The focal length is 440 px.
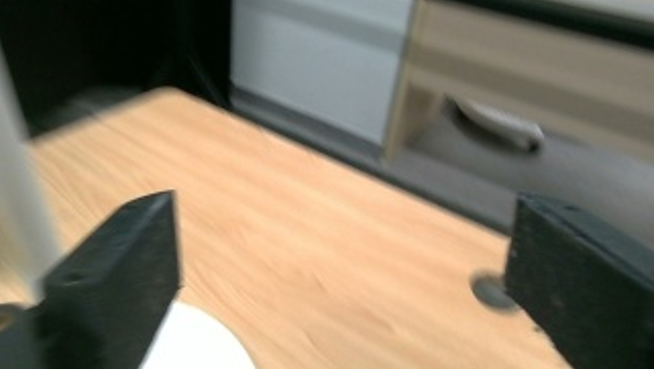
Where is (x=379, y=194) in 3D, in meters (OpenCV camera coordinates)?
(0.064, 0.012, 0.544)

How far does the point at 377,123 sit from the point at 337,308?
50.27 inches

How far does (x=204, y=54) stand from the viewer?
4.917 ft

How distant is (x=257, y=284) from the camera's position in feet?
1.348

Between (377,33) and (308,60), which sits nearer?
(377,33)

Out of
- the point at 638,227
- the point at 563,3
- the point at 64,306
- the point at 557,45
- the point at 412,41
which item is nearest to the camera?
the point at 64,306

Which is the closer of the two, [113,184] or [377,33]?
[113,184]

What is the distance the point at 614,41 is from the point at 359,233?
776 millimetres

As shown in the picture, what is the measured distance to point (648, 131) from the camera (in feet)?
4.018

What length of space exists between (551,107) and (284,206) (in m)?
1.110

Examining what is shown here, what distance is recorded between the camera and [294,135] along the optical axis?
1751mm

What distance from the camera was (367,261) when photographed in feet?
1.478

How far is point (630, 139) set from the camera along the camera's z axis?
1258mm

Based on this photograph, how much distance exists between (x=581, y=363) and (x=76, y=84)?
1784mm

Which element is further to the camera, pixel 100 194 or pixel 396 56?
pixel 396 56

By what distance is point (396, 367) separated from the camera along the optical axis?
36.0cm

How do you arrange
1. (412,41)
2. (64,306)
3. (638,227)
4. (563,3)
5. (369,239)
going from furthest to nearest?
(638,227)
(412,41)
(563,3)
(369,239)
(64,306)

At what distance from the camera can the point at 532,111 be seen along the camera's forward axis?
1.356 metres

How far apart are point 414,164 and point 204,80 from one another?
829 mm

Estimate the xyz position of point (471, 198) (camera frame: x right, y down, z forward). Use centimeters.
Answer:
(50.3, 5.0, 157.3)

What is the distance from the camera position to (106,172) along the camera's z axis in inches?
20.19

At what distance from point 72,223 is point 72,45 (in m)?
1.303

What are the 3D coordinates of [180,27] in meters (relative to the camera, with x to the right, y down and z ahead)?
(-0.468, -0.500, 1.389)
